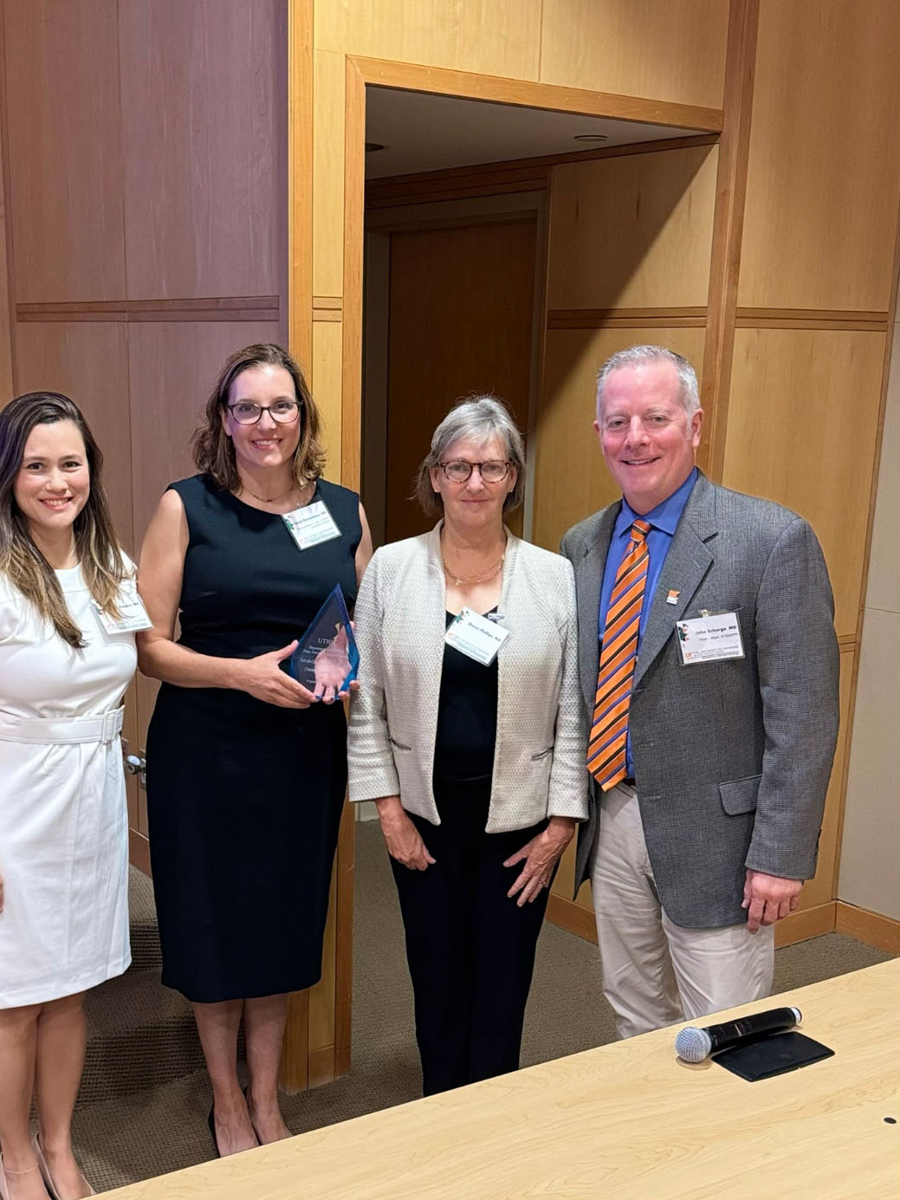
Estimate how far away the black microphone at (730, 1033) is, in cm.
201.8
